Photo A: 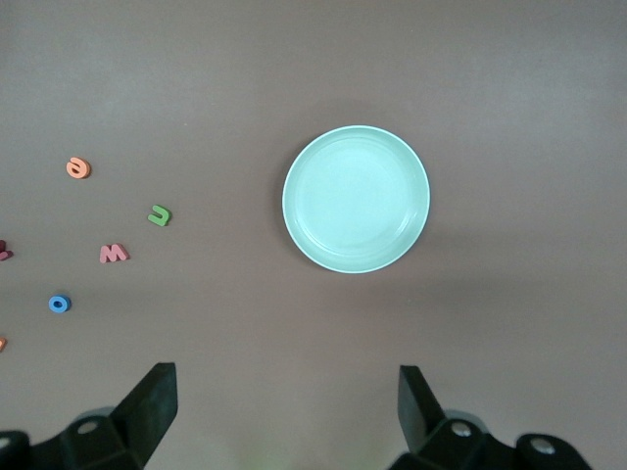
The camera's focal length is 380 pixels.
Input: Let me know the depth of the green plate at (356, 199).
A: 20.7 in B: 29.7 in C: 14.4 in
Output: A: 20.7 in
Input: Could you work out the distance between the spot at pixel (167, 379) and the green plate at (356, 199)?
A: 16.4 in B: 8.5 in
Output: A: 16.4 in
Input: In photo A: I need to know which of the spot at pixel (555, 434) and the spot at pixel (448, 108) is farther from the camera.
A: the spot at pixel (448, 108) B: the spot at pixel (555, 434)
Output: B: the spot at pixel (555, 434)
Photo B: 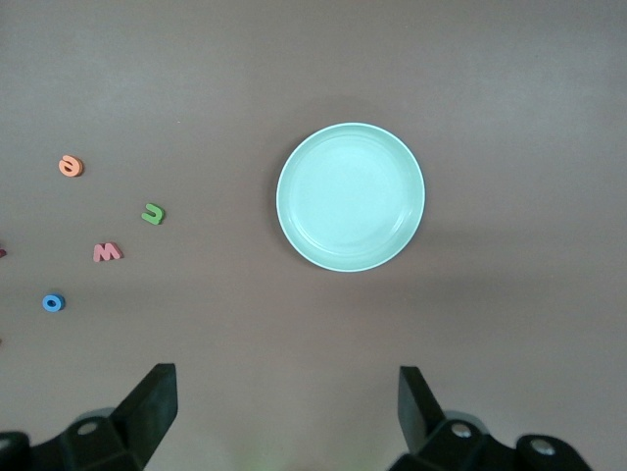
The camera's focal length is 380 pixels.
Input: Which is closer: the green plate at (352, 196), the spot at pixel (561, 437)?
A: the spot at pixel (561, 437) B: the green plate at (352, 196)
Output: B: the green plate at (352, 196)
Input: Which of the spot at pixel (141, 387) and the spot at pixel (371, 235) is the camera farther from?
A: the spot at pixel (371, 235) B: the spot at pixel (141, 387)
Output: A: the spot at pixel (371, 235)
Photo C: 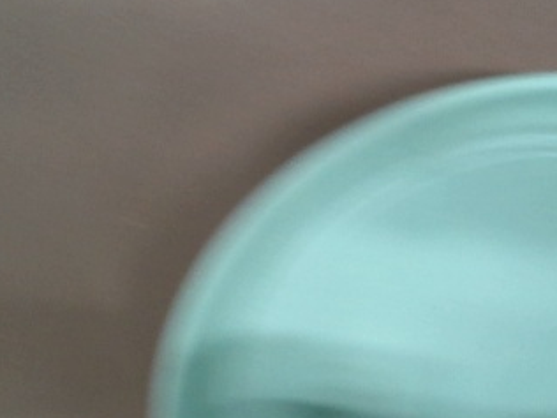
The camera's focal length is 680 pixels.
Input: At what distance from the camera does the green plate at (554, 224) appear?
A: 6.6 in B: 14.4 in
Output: A: 6.6 in
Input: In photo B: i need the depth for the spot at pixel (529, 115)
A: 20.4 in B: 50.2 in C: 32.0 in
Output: A: 20.4 in
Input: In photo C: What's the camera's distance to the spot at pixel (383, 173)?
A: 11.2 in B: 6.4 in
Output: B: 6.4 in
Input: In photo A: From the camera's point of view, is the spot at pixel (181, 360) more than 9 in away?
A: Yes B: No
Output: A: Yes
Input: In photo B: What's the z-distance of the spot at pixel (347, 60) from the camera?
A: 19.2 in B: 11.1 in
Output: A: 19.2 in
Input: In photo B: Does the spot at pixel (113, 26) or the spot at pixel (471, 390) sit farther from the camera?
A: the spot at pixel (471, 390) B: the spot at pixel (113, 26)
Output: A: the spot at pixel (471, 390)
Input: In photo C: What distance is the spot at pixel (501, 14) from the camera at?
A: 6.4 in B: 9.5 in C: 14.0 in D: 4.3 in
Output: A: 6.4 in
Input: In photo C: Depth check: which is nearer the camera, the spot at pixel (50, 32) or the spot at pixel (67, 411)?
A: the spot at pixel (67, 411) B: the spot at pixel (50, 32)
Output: B: the spot at pixel (50, 32)
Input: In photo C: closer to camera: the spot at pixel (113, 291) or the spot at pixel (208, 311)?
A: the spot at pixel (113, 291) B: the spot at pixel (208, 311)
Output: B: the spot at pixel (208, 311)
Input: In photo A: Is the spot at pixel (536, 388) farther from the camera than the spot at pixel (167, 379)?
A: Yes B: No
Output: A: Yes
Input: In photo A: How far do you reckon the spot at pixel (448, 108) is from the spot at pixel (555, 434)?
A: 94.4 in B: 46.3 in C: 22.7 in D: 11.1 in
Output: C: 22.7 in
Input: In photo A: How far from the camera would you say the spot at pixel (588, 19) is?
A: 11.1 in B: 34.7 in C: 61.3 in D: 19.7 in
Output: D: 19.7 in
